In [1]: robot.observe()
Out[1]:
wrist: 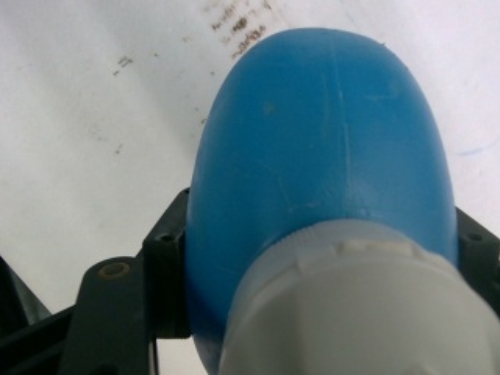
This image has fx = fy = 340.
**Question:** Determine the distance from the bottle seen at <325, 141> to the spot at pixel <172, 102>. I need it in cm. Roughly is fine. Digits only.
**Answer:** 19

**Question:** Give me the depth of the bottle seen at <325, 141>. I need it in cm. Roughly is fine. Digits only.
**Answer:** 7

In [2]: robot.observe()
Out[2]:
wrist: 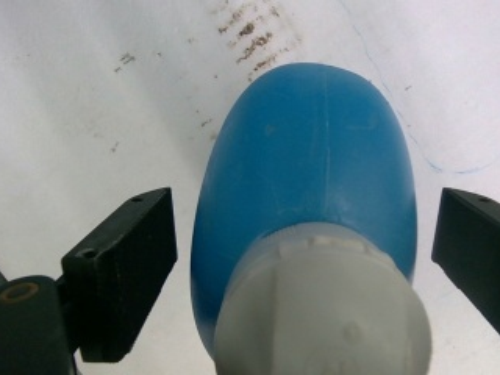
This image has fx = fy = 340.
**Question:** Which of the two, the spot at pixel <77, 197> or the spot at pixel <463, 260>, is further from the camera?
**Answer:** spot at pixel <77, 197>

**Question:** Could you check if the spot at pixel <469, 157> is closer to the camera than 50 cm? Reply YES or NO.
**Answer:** YES

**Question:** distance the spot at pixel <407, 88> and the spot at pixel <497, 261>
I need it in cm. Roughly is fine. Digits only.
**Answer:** 18

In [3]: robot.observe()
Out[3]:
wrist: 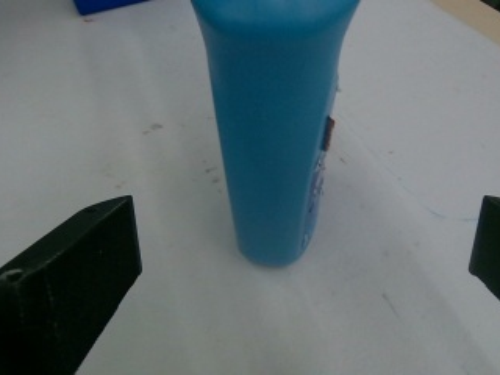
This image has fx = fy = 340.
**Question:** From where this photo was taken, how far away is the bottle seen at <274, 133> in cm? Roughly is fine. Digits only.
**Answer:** 11

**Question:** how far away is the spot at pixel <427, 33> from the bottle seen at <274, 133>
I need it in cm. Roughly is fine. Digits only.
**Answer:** 33

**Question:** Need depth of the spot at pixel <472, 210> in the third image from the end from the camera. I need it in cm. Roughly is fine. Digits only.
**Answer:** 23

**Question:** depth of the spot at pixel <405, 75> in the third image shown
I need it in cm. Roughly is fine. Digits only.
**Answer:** 31

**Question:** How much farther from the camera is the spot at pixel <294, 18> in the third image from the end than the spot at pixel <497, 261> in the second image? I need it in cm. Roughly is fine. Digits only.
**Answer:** 14

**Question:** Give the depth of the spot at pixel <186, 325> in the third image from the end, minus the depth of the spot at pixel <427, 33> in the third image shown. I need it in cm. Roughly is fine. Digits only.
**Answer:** -26

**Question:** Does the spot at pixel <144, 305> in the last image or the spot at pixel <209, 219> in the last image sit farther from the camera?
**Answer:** spot at pixel <209, 219> in the last image

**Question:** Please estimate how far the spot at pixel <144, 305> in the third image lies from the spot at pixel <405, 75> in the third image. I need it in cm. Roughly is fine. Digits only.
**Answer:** 29

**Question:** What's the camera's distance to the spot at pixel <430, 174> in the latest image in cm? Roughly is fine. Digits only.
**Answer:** 24

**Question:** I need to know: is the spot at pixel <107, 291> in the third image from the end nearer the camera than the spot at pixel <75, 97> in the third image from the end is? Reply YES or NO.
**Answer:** YES

